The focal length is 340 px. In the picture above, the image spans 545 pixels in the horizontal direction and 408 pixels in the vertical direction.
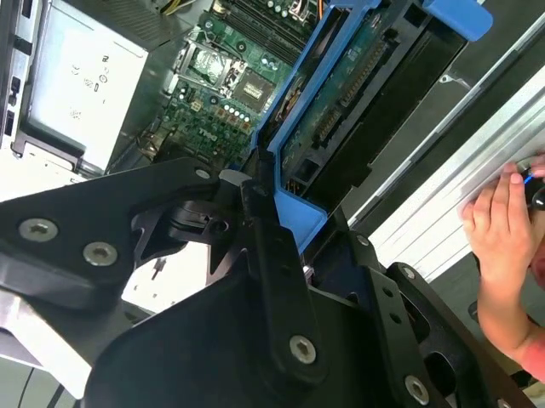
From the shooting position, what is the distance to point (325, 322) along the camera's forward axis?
80 mm

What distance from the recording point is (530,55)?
9.47 inches

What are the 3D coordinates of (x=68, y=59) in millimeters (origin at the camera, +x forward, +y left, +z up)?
(274, 166, 118)

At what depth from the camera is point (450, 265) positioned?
596 millimetres

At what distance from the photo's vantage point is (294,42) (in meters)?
0.381

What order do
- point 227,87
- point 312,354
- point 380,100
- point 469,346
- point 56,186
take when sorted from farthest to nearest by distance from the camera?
point 227,87 > point 56,186 > point 380,100 > point 469,346 > point 312,354

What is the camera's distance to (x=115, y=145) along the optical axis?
32.3 centimetres

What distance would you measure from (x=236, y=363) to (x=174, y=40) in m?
0.343

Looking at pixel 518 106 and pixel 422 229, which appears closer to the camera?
pixel 518 106

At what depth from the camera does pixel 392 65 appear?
10.8cm

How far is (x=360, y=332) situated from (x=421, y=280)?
1.77 inches

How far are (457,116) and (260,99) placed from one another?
9.23 inches

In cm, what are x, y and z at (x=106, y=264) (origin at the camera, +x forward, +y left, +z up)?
(6.6, 3.2, -1.2)

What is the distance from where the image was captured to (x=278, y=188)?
0.394 ft

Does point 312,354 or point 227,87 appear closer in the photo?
point 312,354

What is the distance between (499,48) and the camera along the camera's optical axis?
269 millimetres

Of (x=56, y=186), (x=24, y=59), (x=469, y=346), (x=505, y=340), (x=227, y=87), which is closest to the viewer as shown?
(x=469, y=346)

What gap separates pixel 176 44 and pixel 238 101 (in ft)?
0.337

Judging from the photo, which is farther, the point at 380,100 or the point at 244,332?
the point at 380,100

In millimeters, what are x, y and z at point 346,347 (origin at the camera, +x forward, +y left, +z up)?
(76, -17, -33)

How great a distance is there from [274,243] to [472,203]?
1.705 ft

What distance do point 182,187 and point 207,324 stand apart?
43 mm

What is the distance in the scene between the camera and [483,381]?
0.270 ft
